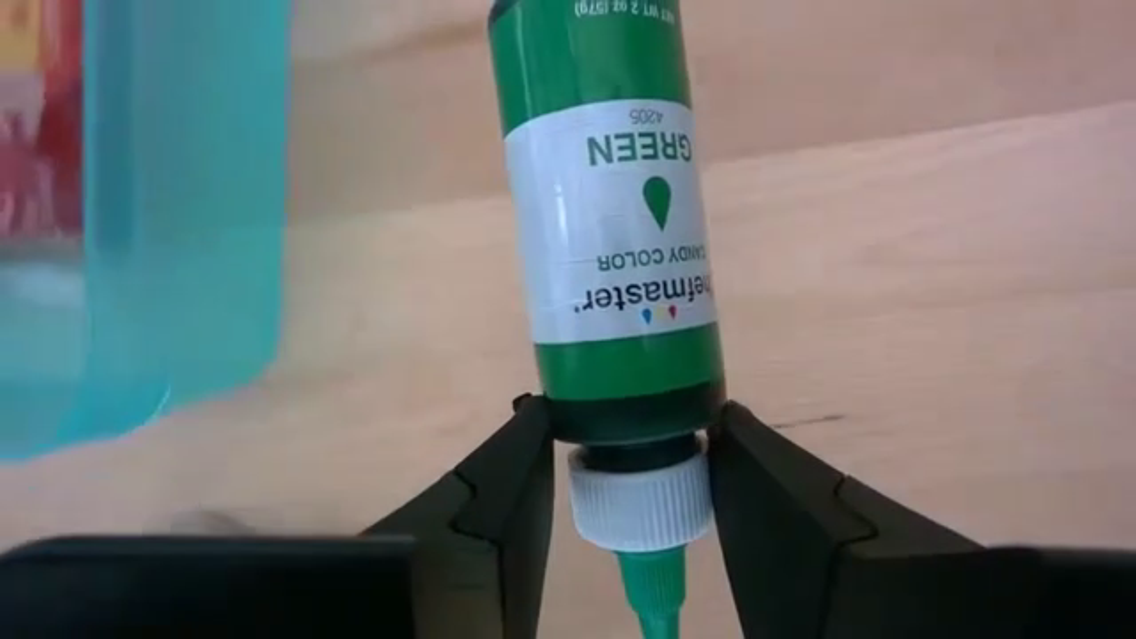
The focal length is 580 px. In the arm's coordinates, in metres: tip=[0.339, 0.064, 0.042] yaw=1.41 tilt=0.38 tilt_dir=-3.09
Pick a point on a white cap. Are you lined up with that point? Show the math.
White cap: at (641, 504)
Going straight down, the gripper lands at: (626, 425)
Offset right in the picture ≈ 0.002 m
Offset up in the picture ≈ -0.010 m
Picture right, in the arm's axes = (cos(yaw), sin(yaw)) = (cos(1.41), sin(1.41)) = (0.160, 0.987)
Picture up, in the arm's axes = (-sin(yaw), cos(yaw)) = (-0.987, 0.160)
Move = offset right × picture right + offset up × picture up = 0.002 × (0.160, 0.987) + (-0.010) × (-0.987, 0.160) = (0.010, 0.000) m
New position = tip + move = (0.339, 0.064) + (0.010, 0.000) = (0.349, 0.064) m
Length of the move = √(0.010² + 0.000²) = 0.010 m
Lined up (within 0.02 m)? 0.010 < 0.02, so yes
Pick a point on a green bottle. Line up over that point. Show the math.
Green bottle: at (611, 196)
Going straight down, the gripper lands at: (626, 425)
Offset right in the picture ≈ -0.002 m
Offset up in the picture ≈ 0.038 m
Picture right, in the arm's axes = (cos(yaw), sin(yaw)) = (cos(1.41), sin(1.41)) = (0.160, 0.987)
Picture up, in the arm's axes = (-sin(yaw), cos(yaw)) = (-0.987, 0.160)
Move = offset right × picture right + offset up × picture up = -0.002 × (0.160, 0.987) + 0.038 × (-0.987, 0.160) = (-0.038, 0.004) m
New position = tip + move = (0.339, 0.064) + (-0.038, 0.004) = (0.301, 0.068) m
Length of the move = √((-0.038)² + 0.004²) = 0.038 m
Already lined up (within 0.02 m)? 0.038 ≥ 0.02, so no
